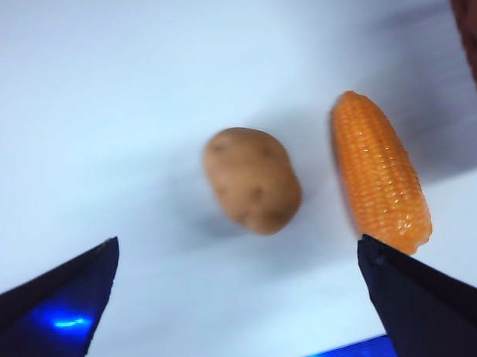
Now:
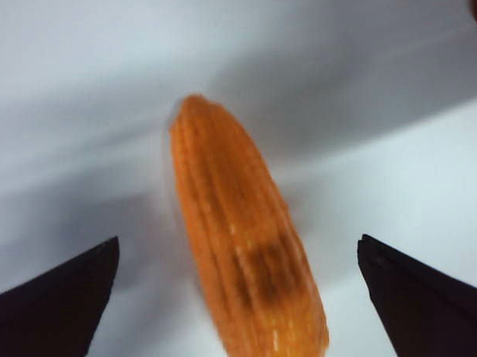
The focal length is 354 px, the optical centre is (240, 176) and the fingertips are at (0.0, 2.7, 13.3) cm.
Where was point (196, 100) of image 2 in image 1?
[351, 93]
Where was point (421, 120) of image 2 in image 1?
out of view
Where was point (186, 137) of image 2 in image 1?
[347, 111]
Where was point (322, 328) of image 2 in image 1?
[428, 221]
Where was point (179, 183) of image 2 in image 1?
[340, 137]
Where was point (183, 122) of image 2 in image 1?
[345, 103]
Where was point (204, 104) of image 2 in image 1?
[356, 94]
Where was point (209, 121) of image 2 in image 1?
[361, 102]
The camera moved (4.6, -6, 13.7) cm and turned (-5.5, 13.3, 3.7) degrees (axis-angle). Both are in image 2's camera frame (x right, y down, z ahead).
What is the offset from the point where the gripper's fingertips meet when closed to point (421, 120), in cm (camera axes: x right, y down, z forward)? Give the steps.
In image 1: out of view, so can't triangulate
Depth ≈ 21.8 cm
Right of the camera = (x - centre x) * depth / focal length = (421 - 240) * 21.8 / 354 = 11.1 cm
Down from the camera = (y - centre y) * depth / focal length = (120 - 176) * 21.8 / 354 = -3.4 cm
Offset = (right, down, depth) - fingertips = (11.1, -3.4, 21.8) - (0.0, 2.7, 13.3) = (11.1, -6.1, 8.5) cm
Between the fingers? no
